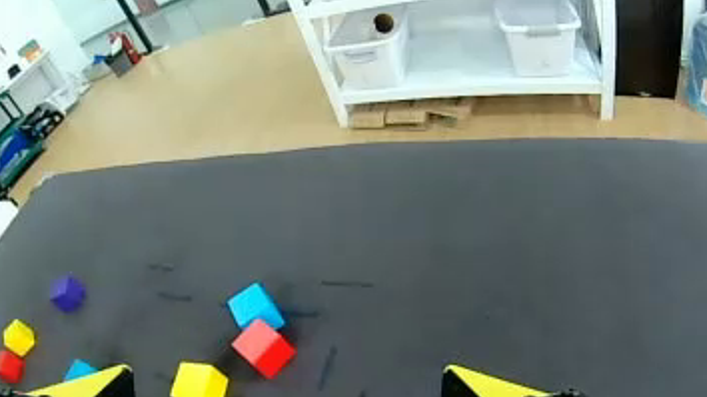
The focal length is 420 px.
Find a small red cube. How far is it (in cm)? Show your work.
Pixel: (260, 344)
Edge pixels: (245, 329), (282, 365)
Apparent size = √((282 - 245)² + (365 - 329)²) = 52 px
Real size ≈ 3.9 cm
Distance from the camera = focal length · real size / apparent size = 420 · 3.9 / 52 = 31.5 cm
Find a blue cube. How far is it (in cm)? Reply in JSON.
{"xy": [252, 304], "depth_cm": 33.1}
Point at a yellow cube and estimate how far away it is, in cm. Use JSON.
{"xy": [198, 388], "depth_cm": 29.5}
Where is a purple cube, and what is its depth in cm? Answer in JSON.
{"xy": [70, 294], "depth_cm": 45.4}
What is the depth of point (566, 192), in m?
0.314
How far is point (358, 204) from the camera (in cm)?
40.5
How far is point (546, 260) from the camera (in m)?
0.284
